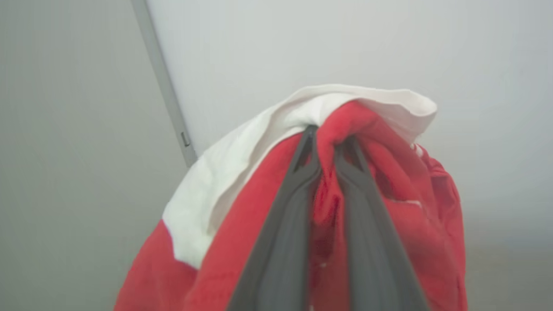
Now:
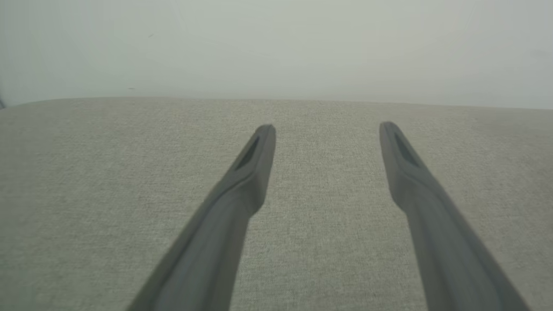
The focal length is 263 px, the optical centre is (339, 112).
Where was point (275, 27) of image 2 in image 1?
[472, 161]
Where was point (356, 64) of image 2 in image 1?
out of view
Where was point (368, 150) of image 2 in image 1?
out of view
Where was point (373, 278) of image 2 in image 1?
out of view
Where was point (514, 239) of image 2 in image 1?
out of view
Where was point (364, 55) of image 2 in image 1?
out of view
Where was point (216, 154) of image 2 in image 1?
out of view
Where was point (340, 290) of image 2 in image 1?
out of view
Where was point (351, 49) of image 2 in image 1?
out of view
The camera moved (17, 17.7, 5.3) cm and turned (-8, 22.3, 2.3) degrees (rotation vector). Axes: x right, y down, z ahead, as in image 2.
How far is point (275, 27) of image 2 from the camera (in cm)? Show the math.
In image 1: (472, 161)
Lens distortion: small
With the camera's turn undone = (472, 161) rotated by (8, -22.3, -2.3) degrees = (360, 117)
Parallax in y = 117 - 27 = 90 px
Pixels from centre = 117 - 112 = 5 px
Depth = (focal length × move down - pixels from centre × move ahead) / parallax = (263 × 17.7 - 5 × 5.3) / 90 = (4655.1 - 26.5) / 90 = 4628.6 / 90 = 51.4 cm
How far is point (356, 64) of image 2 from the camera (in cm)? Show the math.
In image 1: out of view, so can't triangulate
Depth ≈ 56.8 cm
